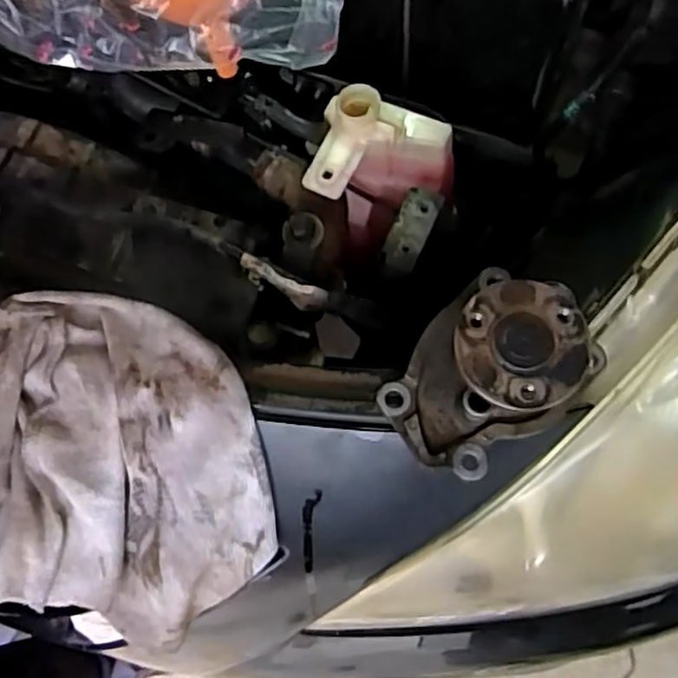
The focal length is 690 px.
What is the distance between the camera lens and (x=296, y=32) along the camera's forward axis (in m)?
0.364

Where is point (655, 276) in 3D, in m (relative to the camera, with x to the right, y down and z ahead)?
(0.165, -0.033, 0.358)

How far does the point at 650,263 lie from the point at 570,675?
3.133 ft

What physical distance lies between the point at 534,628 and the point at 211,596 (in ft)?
0.786

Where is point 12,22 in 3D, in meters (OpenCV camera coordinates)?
(-0.172, -0.167, 0.362)

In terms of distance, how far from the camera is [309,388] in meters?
0.364

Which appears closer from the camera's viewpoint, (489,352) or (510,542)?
(489,352)

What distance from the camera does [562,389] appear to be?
0.289 m

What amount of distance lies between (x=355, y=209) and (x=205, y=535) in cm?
28.5

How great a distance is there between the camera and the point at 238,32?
14.22 inches

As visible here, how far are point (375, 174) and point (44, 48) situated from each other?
24.5cm

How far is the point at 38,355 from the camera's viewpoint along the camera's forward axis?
0.363 meters

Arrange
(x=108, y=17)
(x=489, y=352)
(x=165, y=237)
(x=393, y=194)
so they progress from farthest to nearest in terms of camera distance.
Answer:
(x=393, y=194)
(x=165, y=237)
(x=108, y=17)
(x=489, y=352)

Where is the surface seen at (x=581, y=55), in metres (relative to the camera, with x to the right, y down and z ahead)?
(0.243, -0.285, 0.688)

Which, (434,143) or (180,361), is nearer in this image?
(180,361)

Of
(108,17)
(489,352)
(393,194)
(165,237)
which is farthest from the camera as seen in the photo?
(393,194)

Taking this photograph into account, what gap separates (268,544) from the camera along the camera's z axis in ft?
1.203

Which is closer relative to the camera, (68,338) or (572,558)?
(68,338)

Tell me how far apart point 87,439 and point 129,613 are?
0.355 ft

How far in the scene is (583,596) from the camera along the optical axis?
0.462 m

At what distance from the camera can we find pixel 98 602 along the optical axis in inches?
14.79

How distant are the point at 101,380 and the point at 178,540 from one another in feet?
0.309

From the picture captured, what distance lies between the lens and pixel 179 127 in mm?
488
